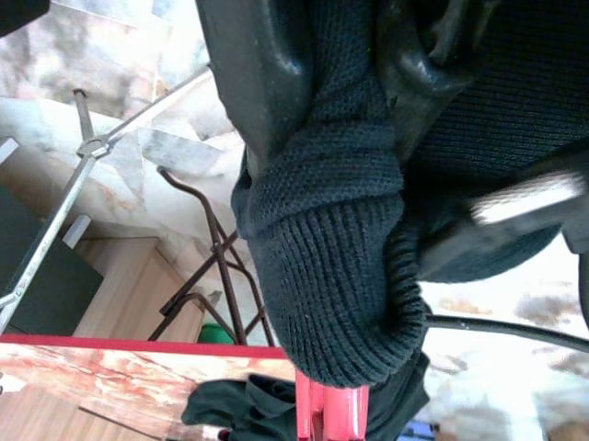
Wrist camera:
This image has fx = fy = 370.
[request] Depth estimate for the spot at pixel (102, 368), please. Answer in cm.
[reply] The depth is 69.2 cm.
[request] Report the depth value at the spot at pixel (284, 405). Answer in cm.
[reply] Depth: 58.9 cm.
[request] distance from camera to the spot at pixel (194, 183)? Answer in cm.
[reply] The depth is 120.1 cm.
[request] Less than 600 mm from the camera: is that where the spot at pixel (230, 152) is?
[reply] no
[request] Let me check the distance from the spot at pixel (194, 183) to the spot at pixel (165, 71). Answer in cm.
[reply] Best guess: 38.1 cm.
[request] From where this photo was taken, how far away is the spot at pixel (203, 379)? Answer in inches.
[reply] Roughly 25.7 in from the viewpoint.
